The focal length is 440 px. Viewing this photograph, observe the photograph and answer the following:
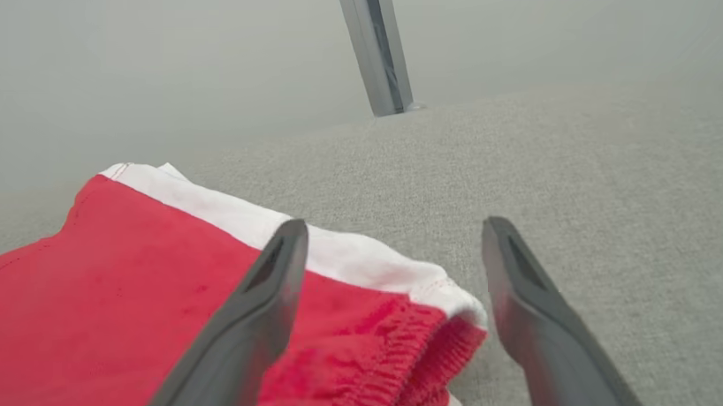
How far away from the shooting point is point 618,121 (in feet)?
0.885

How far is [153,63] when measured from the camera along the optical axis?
673 millimetres

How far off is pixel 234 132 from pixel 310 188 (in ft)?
1.550

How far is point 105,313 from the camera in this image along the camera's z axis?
20.5cm

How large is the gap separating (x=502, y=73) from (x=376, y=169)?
0.420 m

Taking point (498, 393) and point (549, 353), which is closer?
point (549, 353)

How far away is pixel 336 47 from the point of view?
0.627 m

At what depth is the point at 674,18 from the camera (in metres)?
0.546

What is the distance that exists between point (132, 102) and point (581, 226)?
0.717 metres

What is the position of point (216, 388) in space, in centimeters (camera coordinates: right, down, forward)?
(-2.2, 2.8, 6.8)

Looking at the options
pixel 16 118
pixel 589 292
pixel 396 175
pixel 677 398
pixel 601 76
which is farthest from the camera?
pixel 16 118

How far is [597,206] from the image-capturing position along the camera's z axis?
0.689 feet

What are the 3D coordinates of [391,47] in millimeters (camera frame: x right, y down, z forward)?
(43, -228, 627)

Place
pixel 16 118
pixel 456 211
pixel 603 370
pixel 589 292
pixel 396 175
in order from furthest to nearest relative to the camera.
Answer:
pixel 16 118 → pixel 396 175 → pixel 456 211 → pixel 589 292 → pixel 603 370

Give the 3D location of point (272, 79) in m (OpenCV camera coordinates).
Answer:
(-0.134, -0.188, 0.666)

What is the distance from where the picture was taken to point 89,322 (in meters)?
0.202

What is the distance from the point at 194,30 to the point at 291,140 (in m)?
0.372

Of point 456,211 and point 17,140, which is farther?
point 17,140

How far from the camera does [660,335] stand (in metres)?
0.150

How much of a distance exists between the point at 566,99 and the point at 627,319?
205 millimetres

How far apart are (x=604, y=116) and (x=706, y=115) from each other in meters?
0.059

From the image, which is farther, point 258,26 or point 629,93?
point 258,26

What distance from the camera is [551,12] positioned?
1.861 feet
